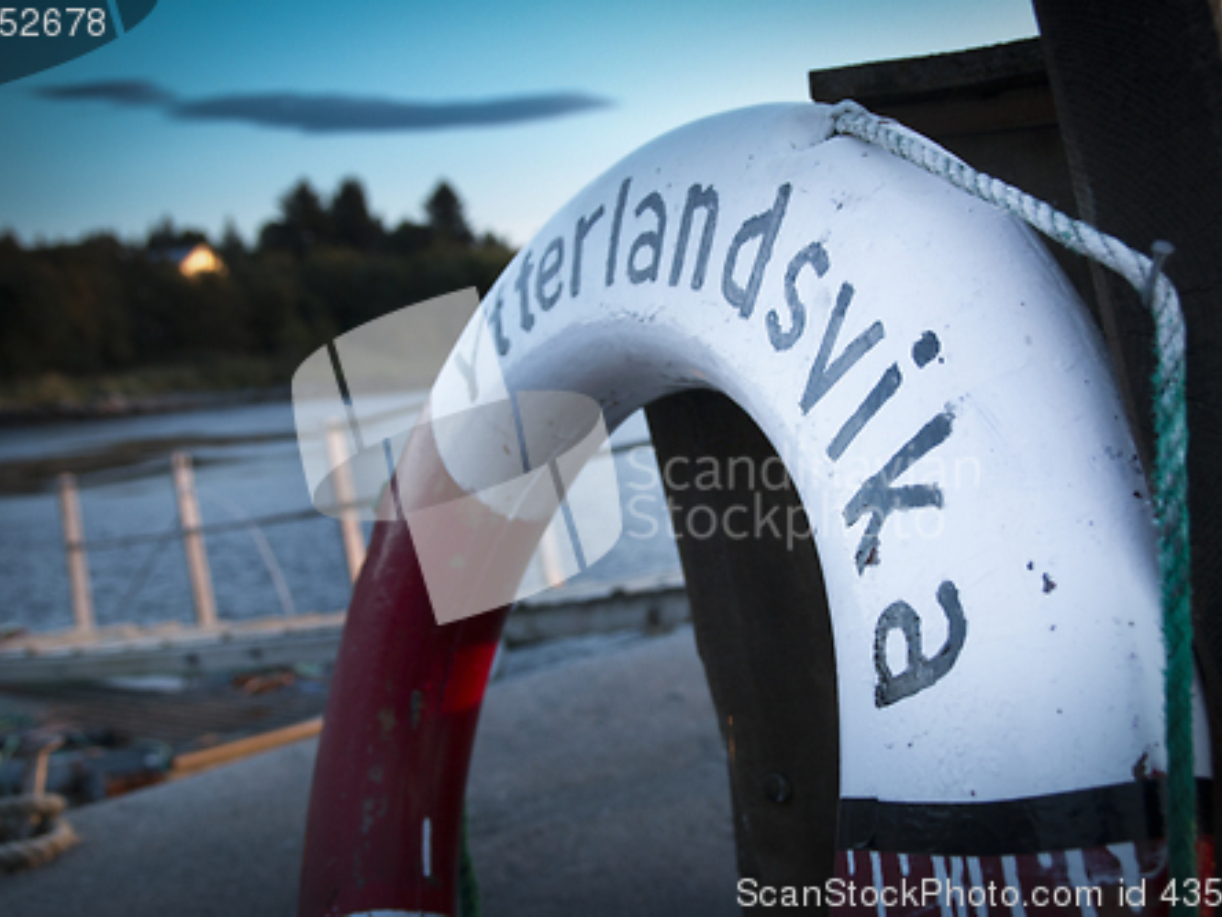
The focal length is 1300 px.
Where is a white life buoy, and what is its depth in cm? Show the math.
Pixel: (887, 486)
Opposite edges: (433, 411), (1151, 593)
Apparent size = √((1151 − 433)² + (593 − 411)²) = 741 px
Physical size ≈ 42.0 cm
Distance = focal length × physical size / apparent size = 1300 × 42.0 / 741 = 73.7 cm
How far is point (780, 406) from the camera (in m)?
0.796
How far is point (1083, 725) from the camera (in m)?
0.662
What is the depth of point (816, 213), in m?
0.805
